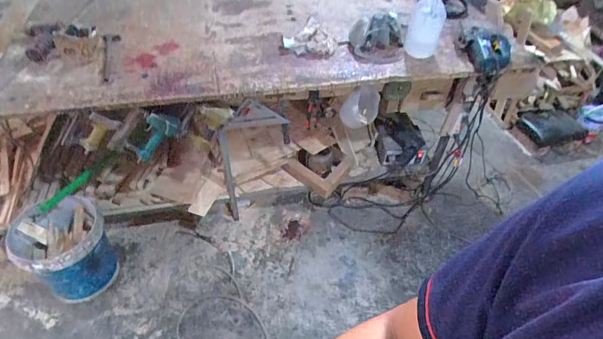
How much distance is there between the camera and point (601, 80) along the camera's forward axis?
1916 millimetres

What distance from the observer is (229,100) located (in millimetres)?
1201

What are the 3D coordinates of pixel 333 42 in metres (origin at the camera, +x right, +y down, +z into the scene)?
(0.111, -0.438, 1.307)

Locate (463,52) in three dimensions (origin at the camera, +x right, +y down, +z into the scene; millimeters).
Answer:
(527, -384, 1235)

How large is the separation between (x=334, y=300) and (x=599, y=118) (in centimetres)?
164.1

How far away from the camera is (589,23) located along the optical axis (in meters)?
1.908

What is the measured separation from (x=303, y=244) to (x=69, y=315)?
910mm

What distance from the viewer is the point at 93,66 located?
1.248 metres

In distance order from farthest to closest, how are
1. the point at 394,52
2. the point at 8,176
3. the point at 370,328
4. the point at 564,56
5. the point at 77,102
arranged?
1. the point at 564,56
2. the point at 8,176
3. the point at 394,52
4. the point at 77,102
5. the point at 370,328

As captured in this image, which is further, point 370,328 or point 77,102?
point 77,102

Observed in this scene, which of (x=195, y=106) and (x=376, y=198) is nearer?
(x=195, y=106)

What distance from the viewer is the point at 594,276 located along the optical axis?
0.651 feet

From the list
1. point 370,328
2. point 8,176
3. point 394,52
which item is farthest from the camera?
point 8,176

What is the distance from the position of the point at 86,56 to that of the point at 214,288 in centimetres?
93.6

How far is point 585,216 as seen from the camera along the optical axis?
8.43 inches

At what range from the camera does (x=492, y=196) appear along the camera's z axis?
1707mm

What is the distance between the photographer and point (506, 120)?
1.938 metres

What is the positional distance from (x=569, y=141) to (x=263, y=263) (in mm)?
1621

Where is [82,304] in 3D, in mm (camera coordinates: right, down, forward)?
(-811, 501, 1400)

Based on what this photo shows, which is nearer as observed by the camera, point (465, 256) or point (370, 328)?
point (465, 256)

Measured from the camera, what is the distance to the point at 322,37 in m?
1.330

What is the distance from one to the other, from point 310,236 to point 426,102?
2.391 ft

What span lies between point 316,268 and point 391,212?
1.549ft
